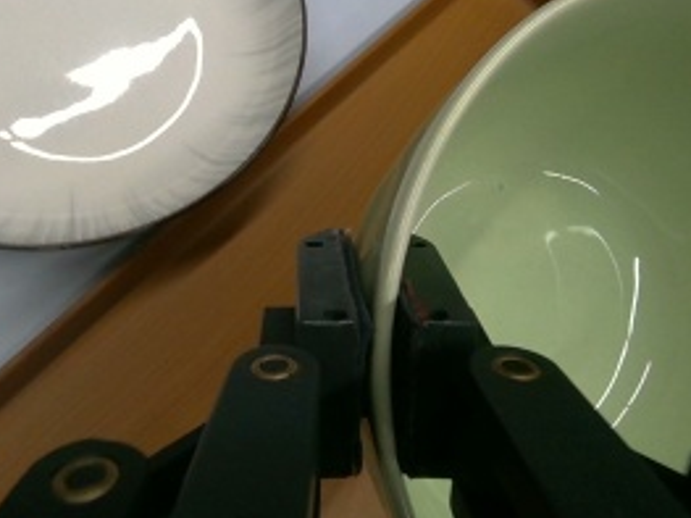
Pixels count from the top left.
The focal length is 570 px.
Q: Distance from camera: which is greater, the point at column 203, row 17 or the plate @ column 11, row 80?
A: The point at column 203, row 17.
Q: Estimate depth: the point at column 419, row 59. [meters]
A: 0.261 m.
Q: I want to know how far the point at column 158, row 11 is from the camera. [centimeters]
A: 22.0 cm.
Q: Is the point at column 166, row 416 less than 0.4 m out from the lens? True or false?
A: True.
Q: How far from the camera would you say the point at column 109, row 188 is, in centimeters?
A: 19.5 cm.
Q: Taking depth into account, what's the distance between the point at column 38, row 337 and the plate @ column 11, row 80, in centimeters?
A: 9.5 cm.
